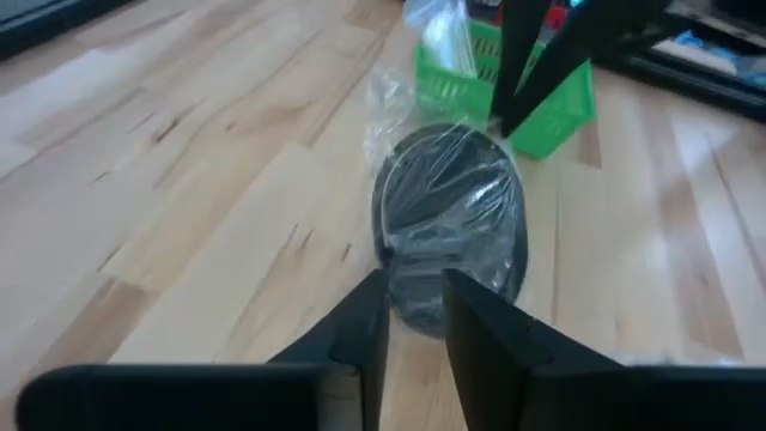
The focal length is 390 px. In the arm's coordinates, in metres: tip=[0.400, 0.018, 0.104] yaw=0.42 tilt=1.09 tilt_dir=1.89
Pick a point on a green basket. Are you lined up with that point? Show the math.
Green basket: pixel (461, 93)
Going straight down, the gripper lands at: (367, 408)
Gap right in the image: about 0.064 m
Gap up in the image: about 0.230 m
Image right, in the arm's axes = (cos(yaw), sin(yaw)) = (cos(0.42), sin(0.42)) = (0.913, 0.408)
Image up, in the arm's axes = (-sin(yaw), cos(yaw)) = (-0.408, 0.913)
Move = gap right * image right + gap up * image up = 0.064 * (0.913, 0.408) + 0.230 * (-0.408, 0.913) = (-0.035, 0.236) m
Goal = tip + move = (0.400, 0.018) + (-0.035, 0.236) = (0.365, 0.254) m
Length of the move = sqrt((-0.035)^2 + 0.236^2) = 0.239 m
Lined up (within 0.02 m)? 0.239 >= 0.02, so no
